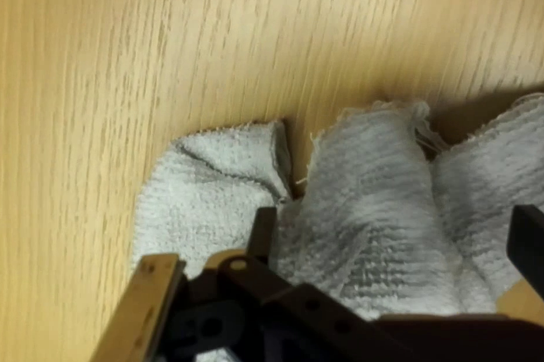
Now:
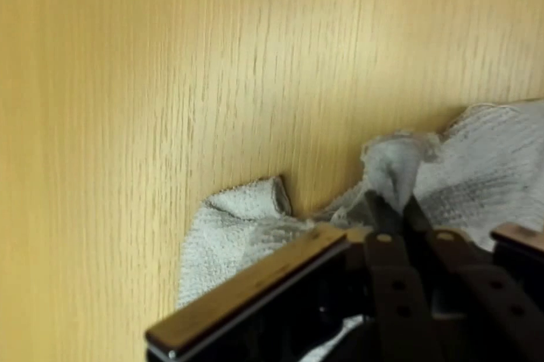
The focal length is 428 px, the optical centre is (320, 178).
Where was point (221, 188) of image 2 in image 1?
[199, 126]
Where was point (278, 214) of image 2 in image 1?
[275, 173]
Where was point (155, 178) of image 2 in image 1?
[108, 103]
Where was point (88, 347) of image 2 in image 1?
[3, 315]
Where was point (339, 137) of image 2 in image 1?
[366, 77]
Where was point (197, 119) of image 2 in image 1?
[173, 27]
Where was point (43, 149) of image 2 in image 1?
out of view
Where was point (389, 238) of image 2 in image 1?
on the gripper
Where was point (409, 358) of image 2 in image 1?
on the gripper
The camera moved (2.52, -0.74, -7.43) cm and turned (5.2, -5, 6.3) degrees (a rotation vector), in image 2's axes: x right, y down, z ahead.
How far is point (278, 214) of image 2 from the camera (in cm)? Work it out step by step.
Match in image 1: (275, 173)
Lens distortion: small
Without the rotation = (275, 173) rotated by (-5.2, 5, -6.3) degrees = (314, 215)
Parallax in x = 314 - 278 = 36 px
Pixels from centre = 314 - 320 = -6 px
Depth = (focal length × move right - pixels from centre × move ahead) / parallax = (428 × 2.52 - (-6) × (-7.43)) / 36 = (1078.56 - 44.58) / 36 = 1033.98 / 36 = 28.7 cm
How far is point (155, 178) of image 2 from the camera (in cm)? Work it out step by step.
Match in image 1: (108, 103)
Lens distortion: small
Without the rotation = (108, 103) rotated by (-5.2, 5, -6.3) degrees = (150, 165)
Parallax in y = 165 - 178 = -13 px
Pixels from centre = 165 - 178 = -13 px
Depth = (focal length × move down - pixels from centre × move ahead) / parallax = (428 × (-0.74) - (-13) × (-7.43)) / (-13) = (-316.72 - 96.59) / (-13) = -413.31 / (-13) = 31.8 cm
